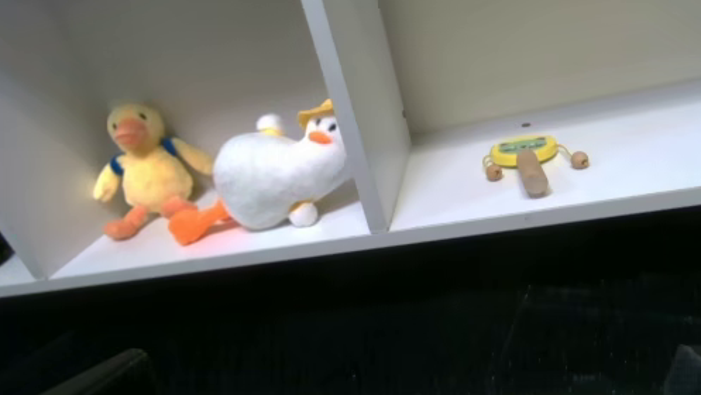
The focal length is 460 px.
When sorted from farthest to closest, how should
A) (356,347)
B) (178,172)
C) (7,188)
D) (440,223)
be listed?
(178,172)
(7,188)
(356,347)
(440,223)

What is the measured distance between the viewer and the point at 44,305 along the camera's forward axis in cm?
57.5

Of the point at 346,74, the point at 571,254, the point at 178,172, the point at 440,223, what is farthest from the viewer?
the point at 178,172

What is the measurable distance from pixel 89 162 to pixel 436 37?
1.205 ft

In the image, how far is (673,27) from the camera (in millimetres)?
403

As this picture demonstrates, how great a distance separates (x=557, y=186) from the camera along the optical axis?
12.19 inches

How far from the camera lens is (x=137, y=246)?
423mm

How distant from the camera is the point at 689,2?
392mm

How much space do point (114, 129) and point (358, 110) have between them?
0.284 metres

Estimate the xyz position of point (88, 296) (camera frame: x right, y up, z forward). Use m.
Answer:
(-0.311, -0.119, 0.558)

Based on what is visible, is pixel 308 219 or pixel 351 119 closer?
pixel 351 119

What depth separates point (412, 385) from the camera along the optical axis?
300 millimetres

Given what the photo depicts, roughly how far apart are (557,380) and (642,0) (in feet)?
1.110

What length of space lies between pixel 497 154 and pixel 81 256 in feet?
1.269

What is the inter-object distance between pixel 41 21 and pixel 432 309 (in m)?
0.451

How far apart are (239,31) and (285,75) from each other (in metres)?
0.058

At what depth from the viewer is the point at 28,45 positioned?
0.444 metres

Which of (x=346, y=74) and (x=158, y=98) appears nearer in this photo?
(x=346, y=74)

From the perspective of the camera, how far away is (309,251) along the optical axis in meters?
0.341

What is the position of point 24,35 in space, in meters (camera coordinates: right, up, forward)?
(-0.295, 0.146, 0.442)

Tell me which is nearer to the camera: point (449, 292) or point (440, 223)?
point (440, 223)

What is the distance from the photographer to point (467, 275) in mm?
388

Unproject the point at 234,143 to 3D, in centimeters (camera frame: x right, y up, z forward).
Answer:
(-8.9, 4.2, 36.7)
